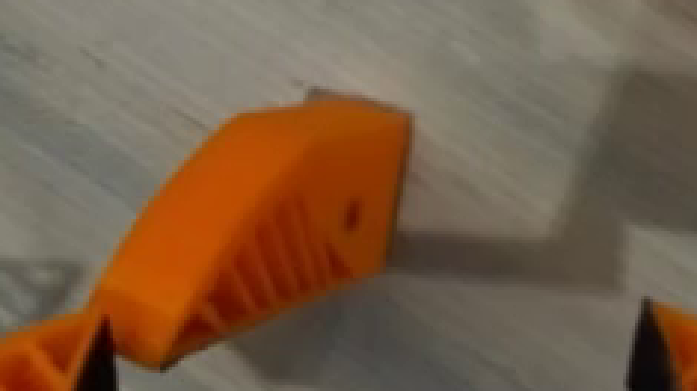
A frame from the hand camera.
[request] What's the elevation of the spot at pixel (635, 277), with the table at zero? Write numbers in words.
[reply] Zero centimetres
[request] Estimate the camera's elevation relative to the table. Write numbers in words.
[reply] Twenty-six centimetres
